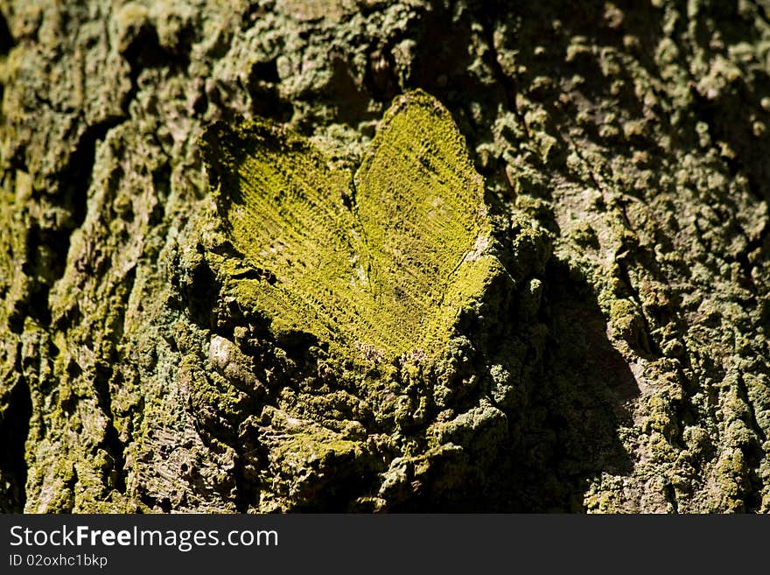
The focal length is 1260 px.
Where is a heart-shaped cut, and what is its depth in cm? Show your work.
Position in the image: (358, 230)
Endpoints: (211, 183), (500, 272)
Size in pixels = √((500 - 211)² + (272 - 183)²) = 302 px
Real size ≈ 8.0 cm
Distance from the camera = focal length · real size / size in pixels = 1260 · 8.0 / 302 = 33.4 cm
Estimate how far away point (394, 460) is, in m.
0.307
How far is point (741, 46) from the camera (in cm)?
37.7
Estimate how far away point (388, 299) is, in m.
0.326
